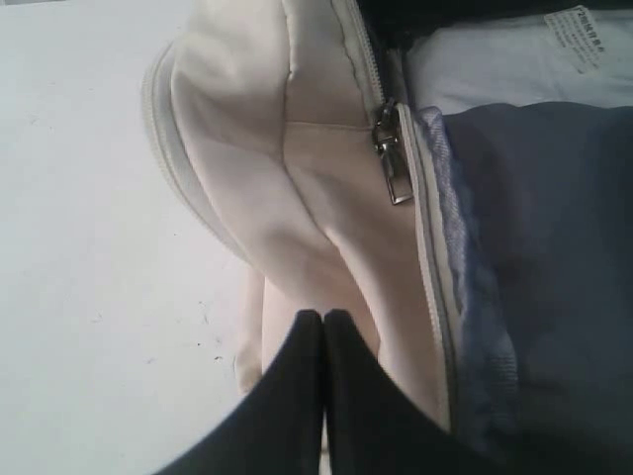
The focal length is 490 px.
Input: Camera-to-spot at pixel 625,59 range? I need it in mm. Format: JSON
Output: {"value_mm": 301}
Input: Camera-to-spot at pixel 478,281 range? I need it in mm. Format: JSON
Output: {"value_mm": 125}
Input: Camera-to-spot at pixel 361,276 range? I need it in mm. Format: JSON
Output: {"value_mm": 158}
